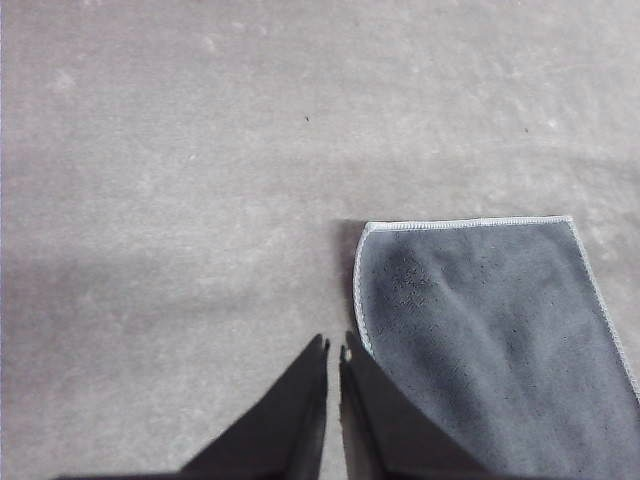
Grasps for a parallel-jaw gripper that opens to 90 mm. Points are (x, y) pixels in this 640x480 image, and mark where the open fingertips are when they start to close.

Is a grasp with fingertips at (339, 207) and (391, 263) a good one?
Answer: Yes

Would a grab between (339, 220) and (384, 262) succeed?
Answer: Yes

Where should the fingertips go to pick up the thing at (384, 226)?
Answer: [[349, 220], [382, 250]]

